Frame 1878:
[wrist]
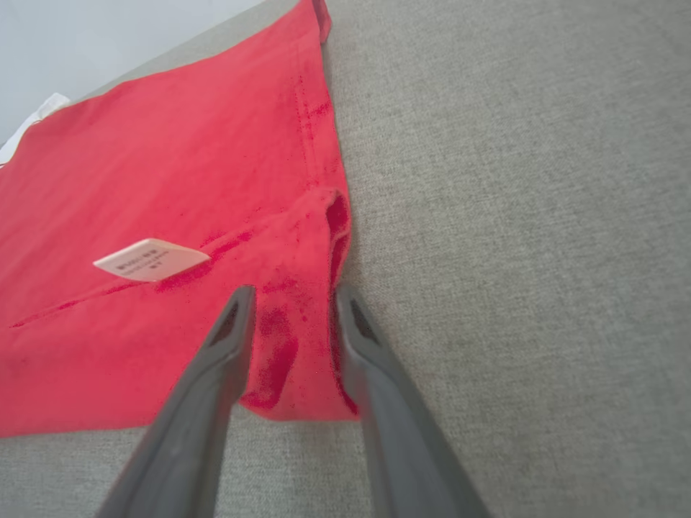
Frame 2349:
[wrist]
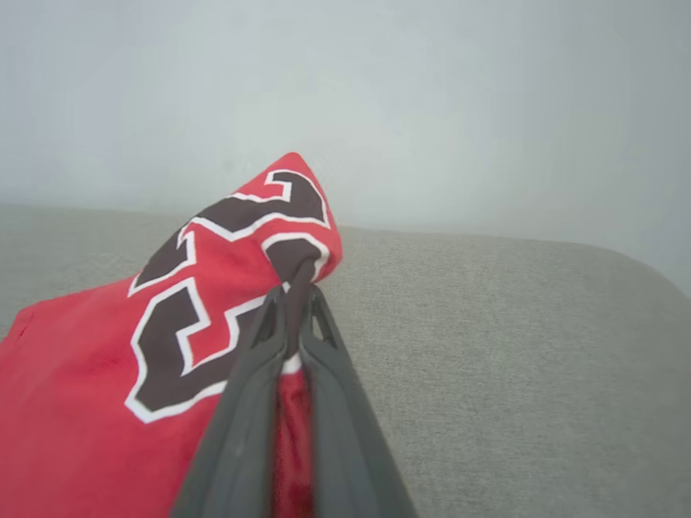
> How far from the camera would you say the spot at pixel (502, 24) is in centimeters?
37.9 centimeters.
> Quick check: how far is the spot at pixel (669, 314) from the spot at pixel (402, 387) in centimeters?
24.5 centimeters.
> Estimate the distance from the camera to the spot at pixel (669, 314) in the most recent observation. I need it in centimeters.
29.7 centimeters.
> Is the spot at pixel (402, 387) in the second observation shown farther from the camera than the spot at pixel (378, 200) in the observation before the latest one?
Yes.
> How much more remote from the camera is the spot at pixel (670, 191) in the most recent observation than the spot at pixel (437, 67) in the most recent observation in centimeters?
6.3 centimeters.
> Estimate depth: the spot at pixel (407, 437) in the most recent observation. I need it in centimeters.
17.9 centimeters.
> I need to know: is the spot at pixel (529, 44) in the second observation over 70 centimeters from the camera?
No.
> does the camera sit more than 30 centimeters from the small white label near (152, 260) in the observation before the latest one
No.
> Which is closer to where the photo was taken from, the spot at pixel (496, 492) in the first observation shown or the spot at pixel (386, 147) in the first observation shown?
The spot at pixel (496, 492) in the first observation shown.
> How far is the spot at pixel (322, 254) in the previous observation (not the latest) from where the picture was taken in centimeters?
12.8 centimeters.
